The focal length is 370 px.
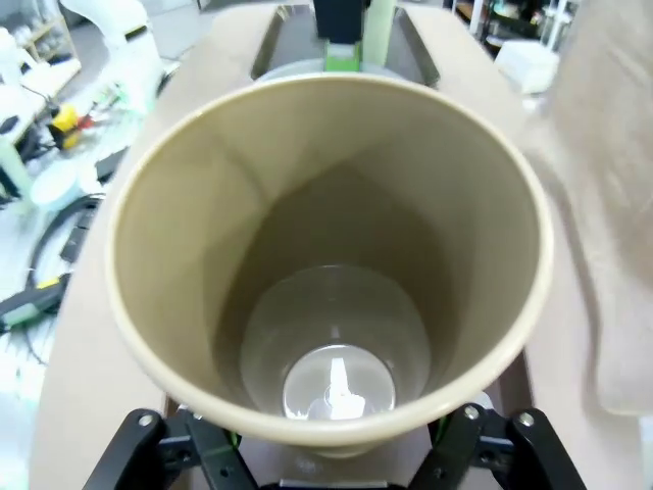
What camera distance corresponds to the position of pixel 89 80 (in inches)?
94.32

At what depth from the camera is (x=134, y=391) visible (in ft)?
0.909

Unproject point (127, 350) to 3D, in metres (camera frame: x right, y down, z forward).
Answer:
(-0.188, 0.089, 0.298)

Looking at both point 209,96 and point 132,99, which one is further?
point 132,99

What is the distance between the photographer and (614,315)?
31.1 centimetres

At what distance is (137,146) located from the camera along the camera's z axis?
455 millimetres

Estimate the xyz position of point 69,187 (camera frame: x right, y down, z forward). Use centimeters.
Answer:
(-47.9, -12.1, 55.4)

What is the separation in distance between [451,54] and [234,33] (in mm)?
442

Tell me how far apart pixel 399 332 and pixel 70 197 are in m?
0.669

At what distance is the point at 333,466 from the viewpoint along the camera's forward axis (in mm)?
235

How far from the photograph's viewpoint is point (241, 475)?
75 millimetres

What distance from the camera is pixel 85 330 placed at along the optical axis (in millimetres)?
307

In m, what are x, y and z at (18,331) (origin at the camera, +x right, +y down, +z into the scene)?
(-0.513, 0.128, 0.443)

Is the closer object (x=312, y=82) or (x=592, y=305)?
(x=312, y=82)

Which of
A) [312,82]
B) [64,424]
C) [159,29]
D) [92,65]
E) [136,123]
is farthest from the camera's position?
[159,29]

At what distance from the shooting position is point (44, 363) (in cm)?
42.0

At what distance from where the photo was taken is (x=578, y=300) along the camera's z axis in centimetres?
32.3

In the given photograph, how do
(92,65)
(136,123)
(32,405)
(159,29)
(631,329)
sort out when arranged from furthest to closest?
(159,29), (92,65), (136,123), (32,405), (631,329)

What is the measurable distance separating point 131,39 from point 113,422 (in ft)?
2.485

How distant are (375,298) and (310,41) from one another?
60.5cm

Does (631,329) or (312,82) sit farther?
(631,329)

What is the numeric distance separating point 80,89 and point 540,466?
49.76 inches

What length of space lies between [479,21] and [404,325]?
312.3 cm
